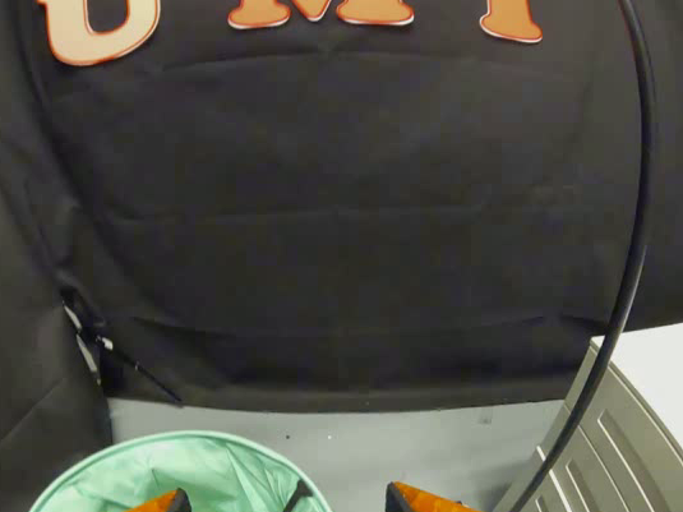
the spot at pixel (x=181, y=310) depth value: 100cm
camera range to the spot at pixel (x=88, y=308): 96cm
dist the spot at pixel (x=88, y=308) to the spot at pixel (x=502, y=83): 122cm
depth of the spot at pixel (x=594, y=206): 93cm
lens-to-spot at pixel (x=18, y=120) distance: 72cm
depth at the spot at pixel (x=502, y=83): 79cm
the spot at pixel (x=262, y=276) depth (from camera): 97cm
